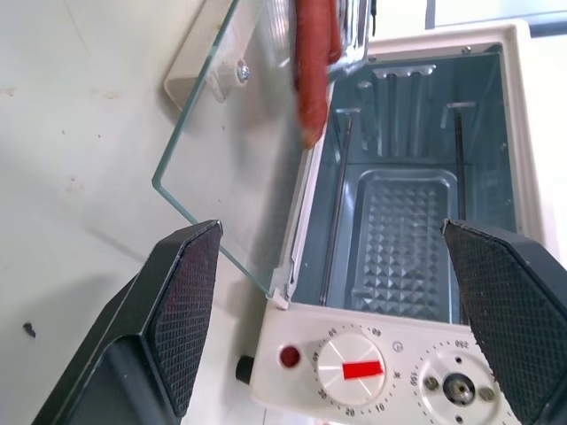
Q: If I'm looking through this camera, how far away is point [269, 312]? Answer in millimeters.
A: roughly 236 millimeters
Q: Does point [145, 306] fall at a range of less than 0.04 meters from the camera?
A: nope
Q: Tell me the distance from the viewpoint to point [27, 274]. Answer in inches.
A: roughly 4.4 inches
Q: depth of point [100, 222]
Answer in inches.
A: roughly 5.6 inches
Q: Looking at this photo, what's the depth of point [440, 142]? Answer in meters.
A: roughly 0.420 meters
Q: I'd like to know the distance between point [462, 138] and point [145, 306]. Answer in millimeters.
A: roughly 414 millimeters
